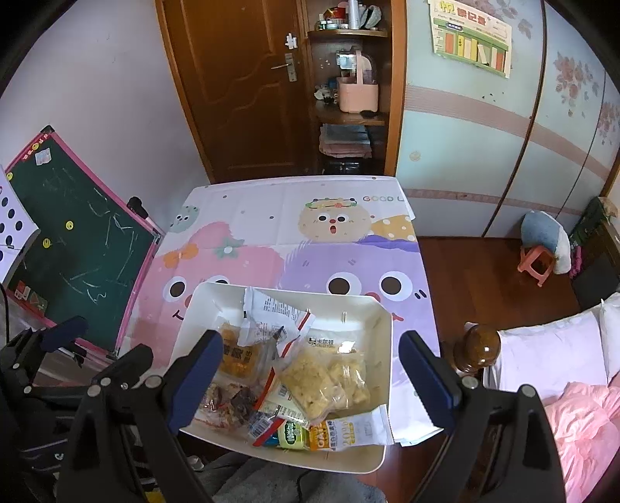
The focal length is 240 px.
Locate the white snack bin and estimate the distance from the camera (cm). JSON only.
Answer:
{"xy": [345, 306], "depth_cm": 35.3}

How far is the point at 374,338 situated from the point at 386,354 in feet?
0.210

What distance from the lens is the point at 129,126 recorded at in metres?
0.784

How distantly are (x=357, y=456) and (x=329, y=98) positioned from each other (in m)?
1.397

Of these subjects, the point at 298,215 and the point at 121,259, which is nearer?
the point at 298,215

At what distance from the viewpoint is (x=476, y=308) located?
104.8 cm

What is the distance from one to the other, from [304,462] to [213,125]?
1792 millimetres

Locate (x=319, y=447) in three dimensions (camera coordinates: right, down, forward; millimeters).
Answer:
(12, 244, 252)

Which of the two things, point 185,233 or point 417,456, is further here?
point 417,456

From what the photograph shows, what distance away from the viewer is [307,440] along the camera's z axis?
266 mm

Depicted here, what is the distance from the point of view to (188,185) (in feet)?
4.755

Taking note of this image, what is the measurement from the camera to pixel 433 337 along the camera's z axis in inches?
14.23

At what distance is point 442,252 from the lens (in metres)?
1.281

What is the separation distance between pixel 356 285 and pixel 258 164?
1481 mm

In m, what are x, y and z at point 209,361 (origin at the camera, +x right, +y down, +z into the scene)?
(-0.046, 0.044, 0.095)

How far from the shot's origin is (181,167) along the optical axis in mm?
1336

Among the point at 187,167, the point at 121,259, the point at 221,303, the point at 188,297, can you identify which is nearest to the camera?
the point at 221,303

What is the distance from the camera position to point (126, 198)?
0.896 m
